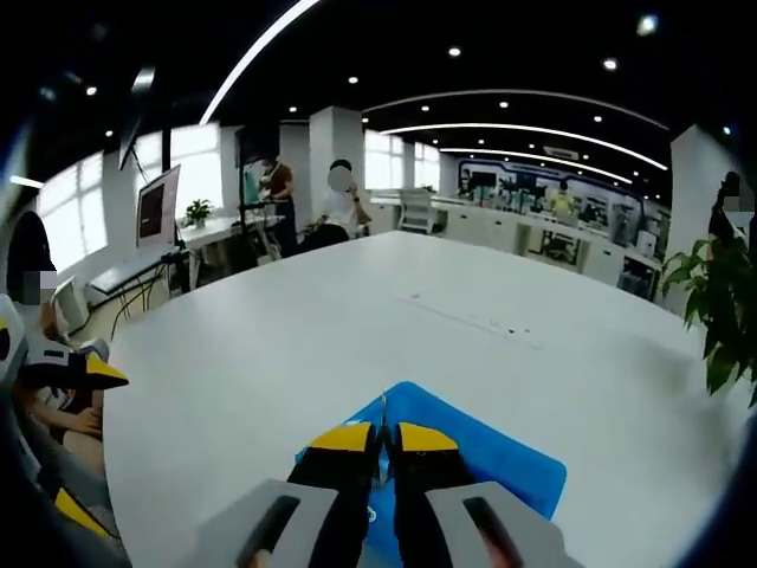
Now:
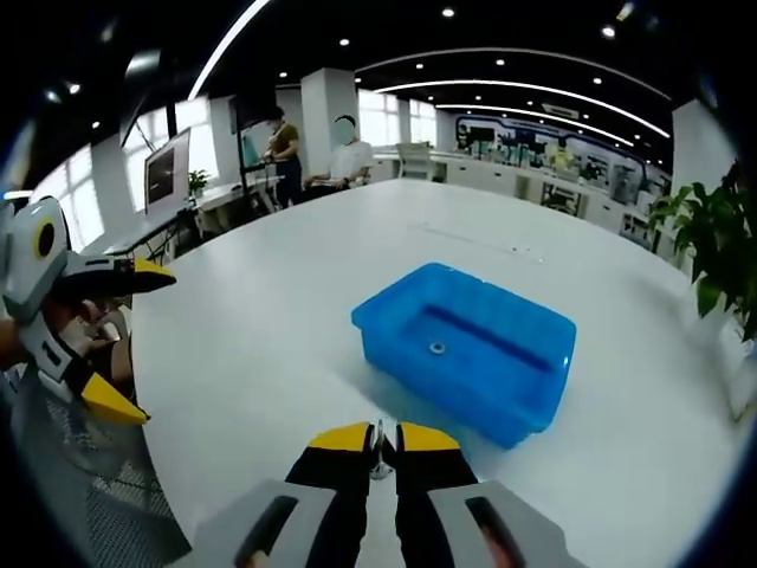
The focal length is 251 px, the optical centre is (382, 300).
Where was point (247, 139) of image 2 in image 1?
[249, 174]
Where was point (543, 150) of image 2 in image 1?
[543, 194]
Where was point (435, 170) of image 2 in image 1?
[436, 218]
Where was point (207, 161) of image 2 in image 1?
[212, 191]
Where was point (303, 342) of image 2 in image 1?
[269, 446]
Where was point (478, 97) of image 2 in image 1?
[481, 141]
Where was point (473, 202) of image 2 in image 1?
[471, 264]
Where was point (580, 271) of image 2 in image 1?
[581, 351]
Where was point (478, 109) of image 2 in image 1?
[481, 153]
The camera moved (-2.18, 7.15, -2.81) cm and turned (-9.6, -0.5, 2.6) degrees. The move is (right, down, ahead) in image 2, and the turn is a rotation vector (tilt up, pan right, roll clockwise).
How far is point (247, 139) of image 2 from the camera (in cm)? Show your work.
Match in image 1: (249, 174)
Lens distortion: too large to triangulate
Depth ≈ 123.6 cm
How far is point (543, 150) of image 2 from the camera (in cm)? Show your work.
Match in image 1: (543, 194)
Lens distortion: too large to triangulate
Depth ≈ 334.8 cm
